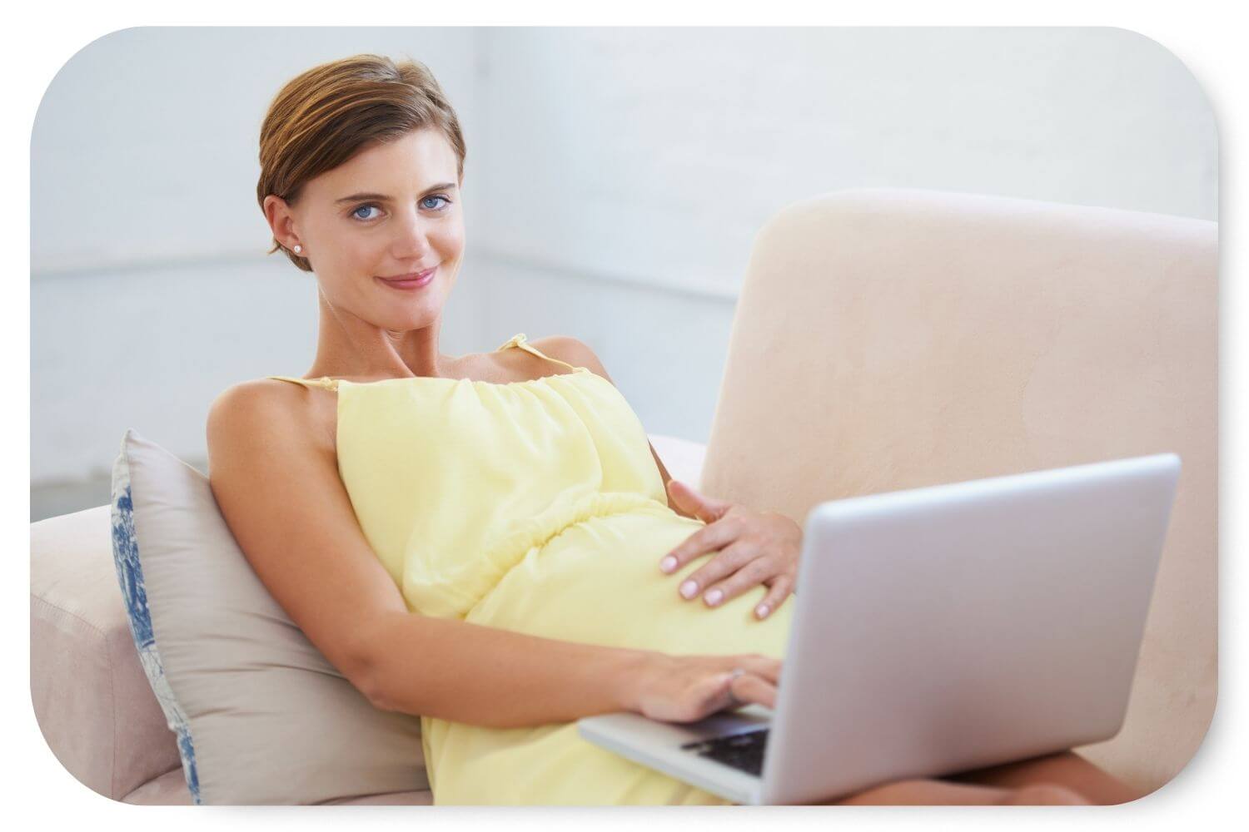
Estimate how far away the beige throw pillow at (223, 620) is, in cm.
248.6
